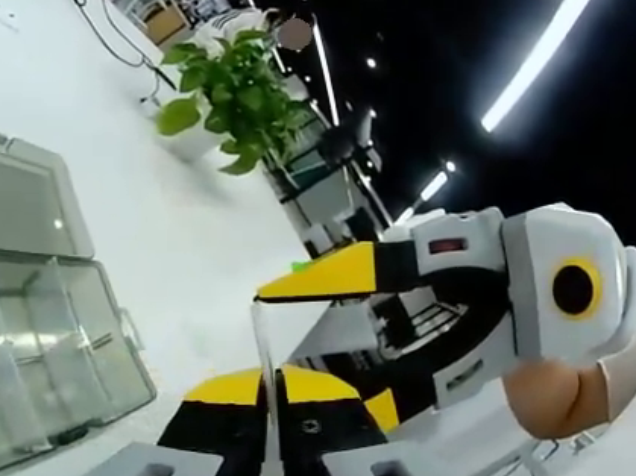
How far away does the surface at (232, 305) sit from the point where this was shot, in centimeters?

Close to 52.5 cm.

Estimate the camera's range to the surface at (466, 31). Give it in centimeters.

The depth is 251.1 cm.

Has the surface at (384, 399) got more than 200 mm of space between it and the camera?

no

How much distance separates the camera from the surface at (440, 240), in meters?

Close to 0.144 m.

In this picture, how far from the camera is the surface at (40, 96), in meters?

Looks like 0.248 m.

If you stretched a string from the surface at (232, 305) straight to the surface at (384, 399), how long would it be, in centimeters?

My estimate is 44.1 cm.

